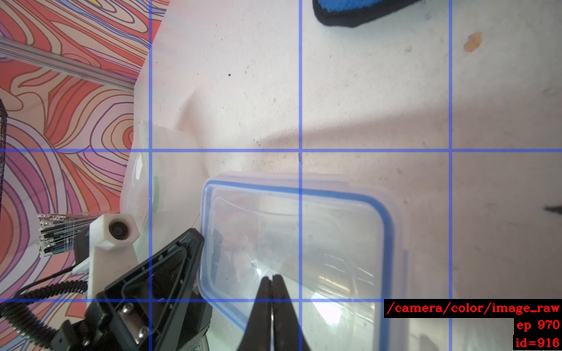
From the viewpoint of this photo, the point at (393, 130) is 0.115 meters away.
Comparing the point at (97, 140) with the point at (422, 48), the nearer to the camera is the point at (422, 48).
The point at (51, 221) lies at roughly 0.429 meters from the camera.
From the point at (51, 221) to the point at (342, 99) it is 0.623 meters.
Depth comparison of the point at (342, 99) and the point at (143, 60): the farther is the point at (143, 60).
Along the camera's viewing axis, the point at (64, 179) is 0.583 meters out.
